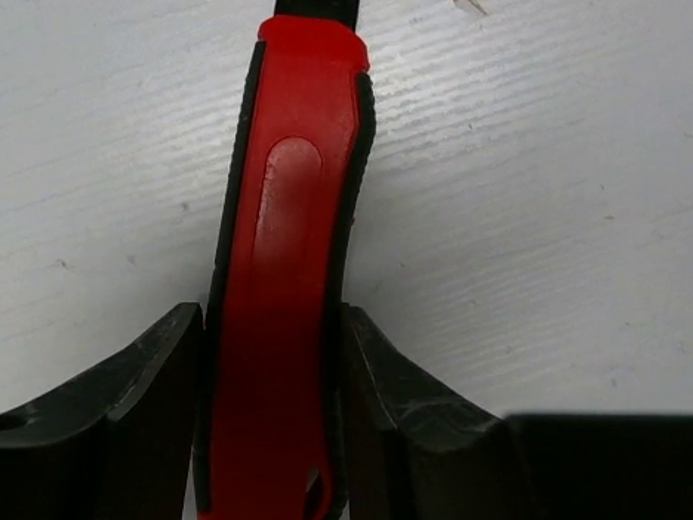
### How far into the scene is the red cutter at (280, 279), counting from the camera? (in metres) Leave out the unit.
0.131

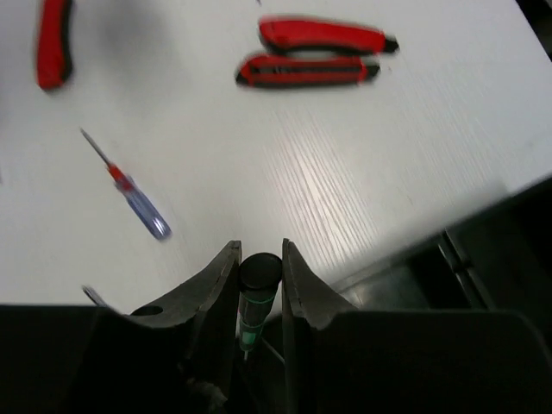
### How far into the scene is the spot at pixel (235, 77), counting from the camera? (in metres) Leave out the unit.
0.393

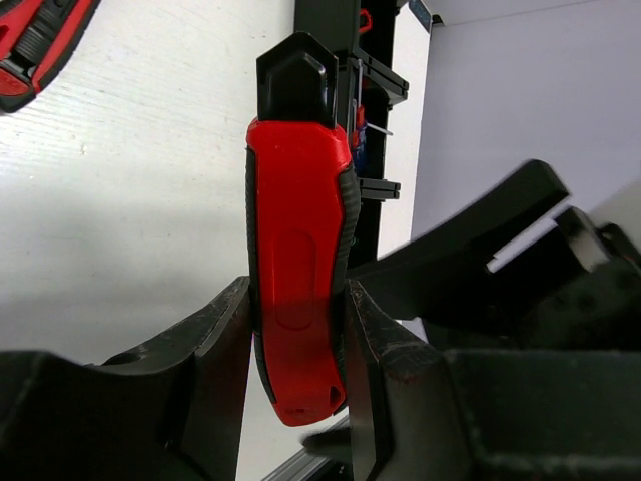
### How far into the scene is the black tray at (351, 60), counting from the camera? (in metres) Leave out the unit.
0.365

